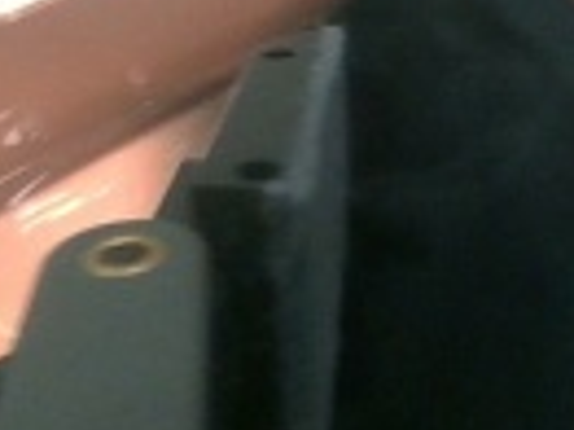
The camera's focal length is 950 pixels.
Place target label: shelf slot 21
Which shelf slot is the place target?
The place target is shelf slot 21.
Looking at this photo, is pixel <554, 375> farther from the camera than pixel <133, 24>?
Nope.
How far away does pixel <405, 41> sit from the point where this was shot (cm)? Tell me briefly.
It's about 24.4 centimeters away.
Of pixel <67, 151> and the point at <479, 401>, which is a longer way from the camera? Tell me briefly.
That's pixel <67, 151>.
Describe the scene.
This is a blurry close-up of dark, solid parts with holes in them, likely belonging to a gripper. Shiny pinkish-orange surfaces fill the upper left, and the right side is very dark with little detail.
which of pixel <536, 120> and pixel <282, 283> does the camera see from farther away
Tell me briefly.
Farther: pixel <536, 120>
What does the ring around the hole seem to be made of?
Brass-coloured metal
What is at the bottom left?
It's a dark grey, round-topped piece with a brass-coloured ring around a hole, possibly part of the gripper.
